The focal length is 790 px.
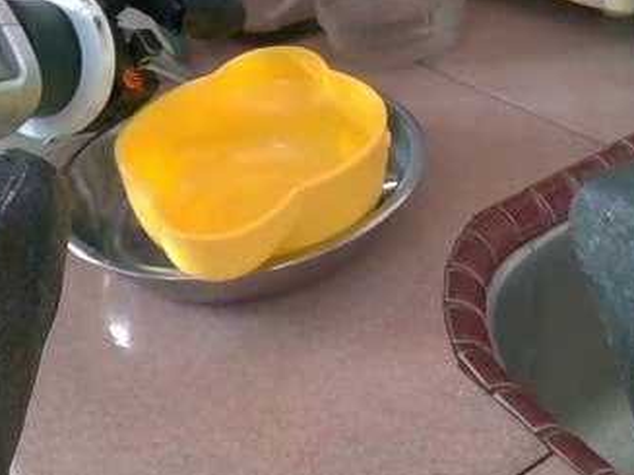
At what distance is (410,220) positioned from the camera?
34.5 centimetres

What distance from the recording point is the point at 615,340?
0.096 metres

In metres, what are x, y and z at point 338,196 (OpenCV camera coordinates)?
(0.008, -0.016, 0.293)

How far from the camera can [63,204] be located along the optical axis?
3.77 inches

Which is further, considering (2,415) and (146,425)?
(146,425)

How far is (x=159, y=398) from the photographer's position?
278mm

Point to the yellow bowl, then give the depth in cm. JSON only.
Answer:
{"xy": [247, 159], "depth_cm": 34.1}

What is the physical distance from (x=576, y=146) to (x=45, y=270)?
0.329m

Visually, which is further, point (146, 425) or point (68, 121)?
point (68, 121)

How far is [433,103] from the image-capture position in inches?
16.90

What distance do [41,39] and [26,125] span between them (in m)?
0.043

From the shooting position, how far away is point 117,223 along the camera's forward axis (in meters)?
0.346

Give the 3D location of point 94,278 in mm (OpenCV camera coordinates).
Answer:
(-97, 17, 337)

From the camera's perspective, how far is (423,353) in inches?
11.11

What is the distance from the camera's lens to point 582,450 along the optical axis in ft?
0.810

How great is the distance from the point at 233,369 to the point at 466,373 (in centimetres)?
8.1

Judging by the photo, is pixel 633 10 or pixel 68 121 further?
pixel 633 10

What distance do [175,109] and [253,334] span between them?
10.5cm
